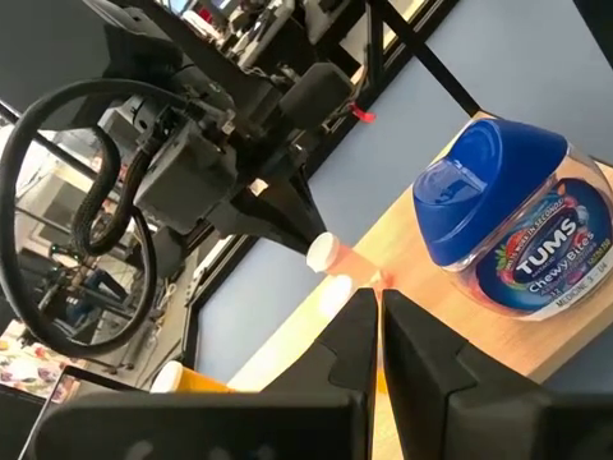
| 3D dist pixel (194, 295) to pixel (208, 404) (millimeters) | 769 |
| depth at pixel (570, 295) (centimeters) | 17.4 |
